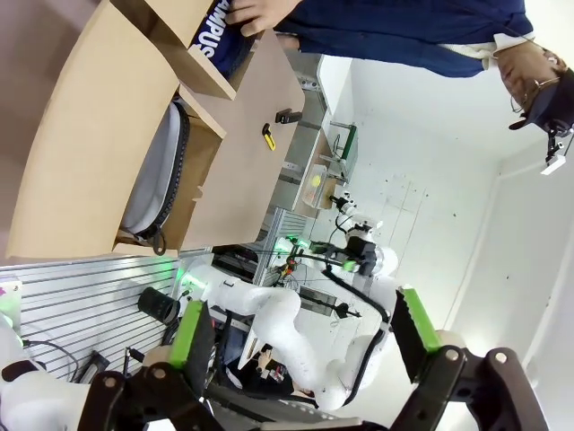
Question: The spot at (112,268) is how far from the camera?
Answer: Looks like 71.5 centimetres.

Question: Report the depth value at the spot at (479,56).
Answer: Somewhere near 60.4 centimetres.

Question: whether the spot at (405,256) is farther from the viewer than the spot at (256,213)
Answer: yep

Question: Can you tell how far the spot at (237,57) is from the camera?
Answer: It's about 53.3 centimetres away.

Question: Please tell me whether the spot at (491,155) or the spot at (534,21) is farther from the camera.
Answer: My answer is the spot at (491,155).

